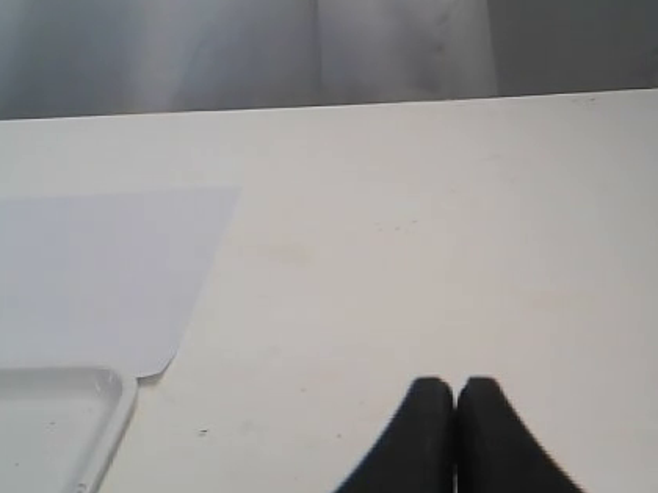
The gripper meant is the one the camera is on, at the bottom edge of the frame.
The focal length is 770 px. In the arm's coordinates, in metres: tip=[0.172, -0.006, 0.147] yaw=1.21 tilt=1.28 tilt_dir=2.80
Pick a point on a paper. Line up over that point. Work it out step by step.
Paper: at (69, 271)
Going straight down, the gripper lands: below the picture
Offset right in the picture ≈ -0.236 m
Offset up in the picture ≈ 0.306 m
Picture right, in the arm's axes = (cos(yaw), sin(yaw)) = (cos(1.21), sin(1.21)) = (0.353, 0.936)
Picture up, in the arm's axes = (-sin(yaw), cos(yaw)) = (-0.936, 0.353)
Move = offset right · picture right + offset up · picture up = -0.236 · (0.353, 0.936) + 0.306 · (-0.936, 0.353) = (-0.370, -0.113) m
Goal = tip + move = (0.172, -0.006) + (-0.370, -0.113) = (-0.198, -0.119) m
Length of the move = √((-0.370)² + (-0.113)²) = 0.387 m
Lined up before the move (within 0.02 m)? 0.387 ≥ 0.02, so no
